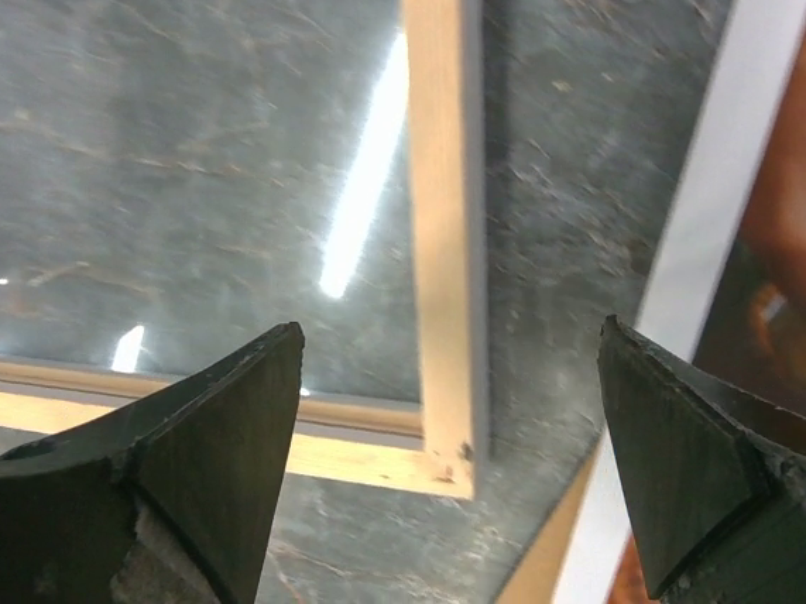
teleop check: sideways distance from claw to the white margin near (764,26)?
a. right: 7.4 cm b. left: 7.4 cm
a. right: 7.4 cm
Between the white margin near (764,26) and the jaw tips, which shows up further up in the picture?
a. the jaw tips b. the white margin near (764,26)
b. the white margin near (764,26)
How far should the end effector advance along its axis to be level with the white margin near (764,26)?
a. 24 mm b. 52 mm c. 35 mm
b. 52 mm
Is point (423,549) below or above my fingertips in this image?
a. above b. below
b. below
